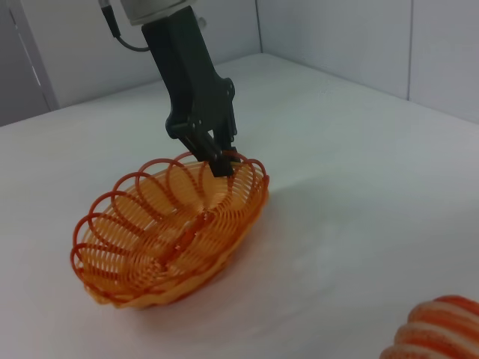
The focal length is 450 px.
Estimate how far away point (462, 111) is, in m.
0.51
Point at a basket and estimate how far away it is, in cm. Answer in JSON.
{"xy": [167, 232], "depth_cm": 39.9}
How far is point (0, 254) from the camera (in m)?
0.42
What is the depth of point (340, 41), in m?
0.66
